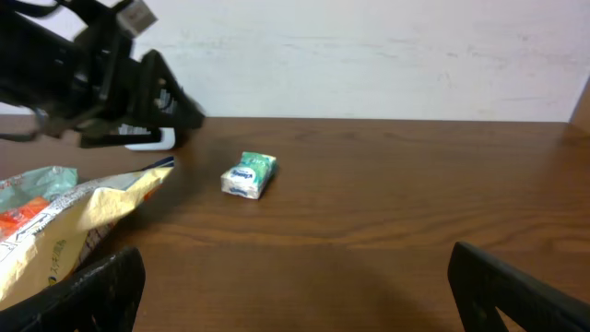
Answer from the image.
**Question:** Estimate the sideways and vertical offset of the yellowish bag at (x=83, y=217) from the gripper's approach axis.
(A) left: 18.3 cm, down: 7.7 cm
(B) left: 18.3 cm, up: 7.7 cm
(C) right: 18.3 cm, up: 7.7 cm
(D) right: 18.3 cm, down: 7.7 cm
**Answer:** A

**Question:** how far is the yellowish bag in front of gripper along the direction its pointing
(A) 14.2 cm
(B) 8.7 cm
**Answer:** A

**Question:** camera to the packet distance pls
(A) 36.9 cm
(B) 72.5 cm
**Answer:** A

